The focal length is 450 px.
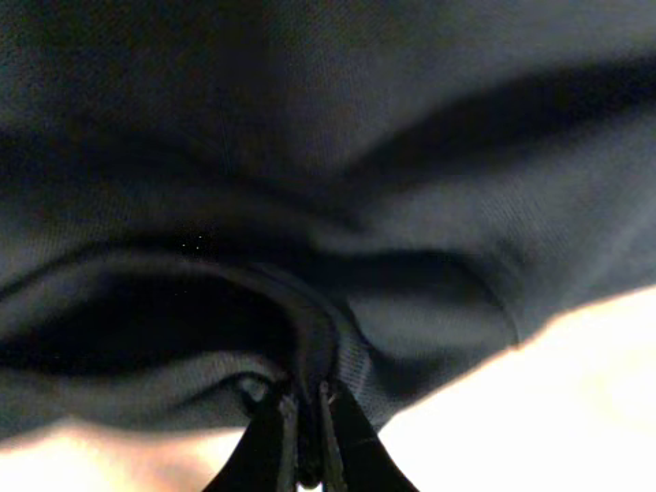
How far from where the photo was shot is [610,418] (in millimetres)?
196

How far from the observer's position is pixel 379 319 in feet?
0.441

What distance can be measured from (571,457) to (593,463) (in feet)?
0.055

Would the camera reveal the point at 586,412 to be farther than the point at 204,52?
Yes

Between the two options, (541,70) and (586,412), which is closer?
(541,70)

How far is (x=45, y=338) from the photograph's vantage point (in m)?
0.121

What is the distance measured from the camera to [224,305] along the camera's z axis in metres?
0.124

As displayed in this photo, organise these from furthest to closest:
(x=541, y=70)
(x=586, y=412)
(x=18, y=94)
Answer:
(x=586, y=412) > (x=541, y=70) > (x=18, y=94)

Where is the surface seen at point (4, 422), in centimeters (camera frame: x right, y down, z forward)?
(-9.7, 5.3, 12.8)

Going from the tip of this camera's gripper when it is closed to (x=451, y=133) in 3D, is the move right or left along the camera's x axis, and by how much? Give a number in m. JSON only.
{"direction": "right", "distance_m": 0.039}

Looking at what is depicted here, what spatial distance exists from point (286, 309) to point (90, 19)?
8.4 centimetres

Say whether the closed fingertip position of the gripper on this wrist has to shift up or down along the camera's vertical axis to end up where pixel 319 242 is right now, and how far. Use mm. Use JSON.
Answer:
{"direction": "up", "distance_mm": 35}

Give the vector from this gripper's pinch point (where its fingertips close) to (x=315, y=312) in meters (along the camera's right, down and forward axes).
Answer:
(0.001, -0.015, 0.032)

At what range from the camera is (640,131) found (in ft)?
0.426

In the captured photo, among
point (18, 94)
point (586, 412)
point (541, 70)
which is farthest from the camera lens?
point (586, 412)

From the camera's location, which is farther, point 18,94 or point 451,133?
point 451,133

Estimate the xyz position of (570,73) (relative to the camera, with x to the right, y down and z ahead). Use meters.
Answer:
(0.065, -0.047, 0.121)

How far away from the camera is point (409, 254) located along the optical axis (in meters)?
0.135

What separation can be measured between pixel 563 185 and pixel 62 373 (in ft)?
0.506

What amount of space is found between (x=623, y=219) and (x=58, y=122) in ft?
0.522

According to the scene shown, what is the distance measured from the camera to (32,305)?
11.6cm

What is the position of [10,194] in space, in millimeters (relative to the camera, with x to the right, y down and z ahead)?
(-78, -13, 105)

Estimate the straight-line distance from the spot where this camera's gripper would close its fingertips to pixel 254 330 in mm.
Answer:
34

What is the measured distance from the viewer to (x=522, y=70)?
0.119 meters

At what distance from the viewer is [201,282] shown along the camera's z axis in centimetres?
12.1

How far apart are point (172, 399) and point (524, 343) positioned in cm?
12.0

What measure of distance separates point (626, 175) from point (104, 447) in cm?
18.5
